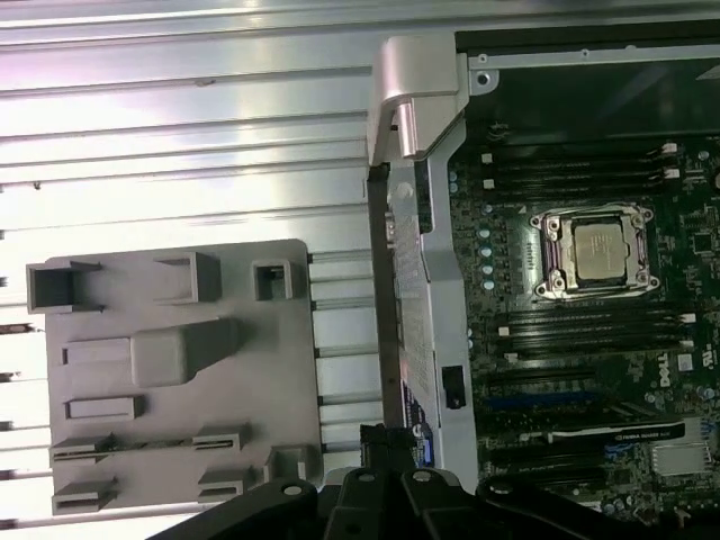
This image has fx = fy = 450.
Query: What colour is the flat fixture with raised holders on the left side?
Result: Grey
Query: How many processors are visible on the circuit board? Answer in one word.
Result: One
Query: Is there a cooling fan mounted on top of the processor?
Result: No
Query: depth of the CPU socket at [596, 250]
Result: approximately 35.4 centimeters
